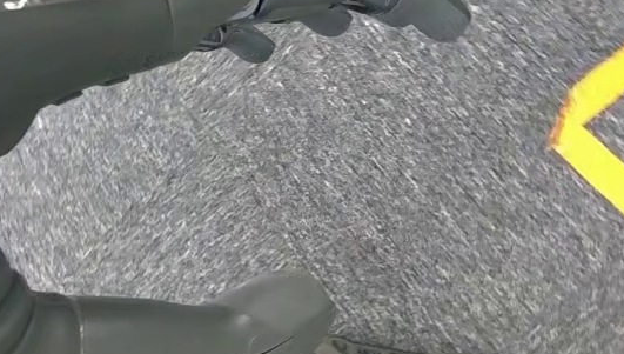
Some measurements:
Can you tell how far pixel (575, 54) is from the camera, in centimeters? About 35.3 centimeters from the camera.
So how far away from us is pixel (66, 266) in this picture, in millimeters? Maybe 461 millimeters.
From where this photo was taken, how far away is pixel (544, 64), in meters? It's about 0.358 meters away.
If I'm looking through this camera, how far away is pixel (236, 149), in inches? Looks like 16.7 inches.
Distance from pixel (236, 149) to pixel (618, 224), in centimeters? That's roughly 29.1 centimeters.
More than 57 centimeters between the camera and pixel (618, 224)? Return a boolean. False
